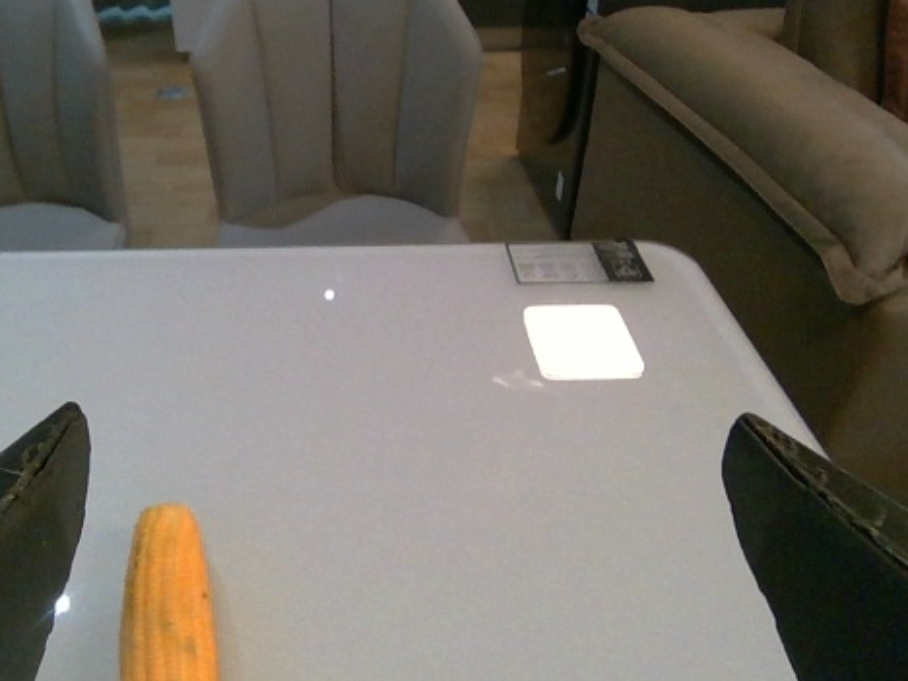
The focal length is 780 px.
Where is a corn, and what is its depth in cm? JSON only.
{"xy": [171, 680], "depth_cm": 36.5}
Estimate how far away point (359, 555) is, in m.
0.497
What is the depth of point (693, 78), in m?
1.346
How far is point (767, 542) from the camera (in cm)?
9.1
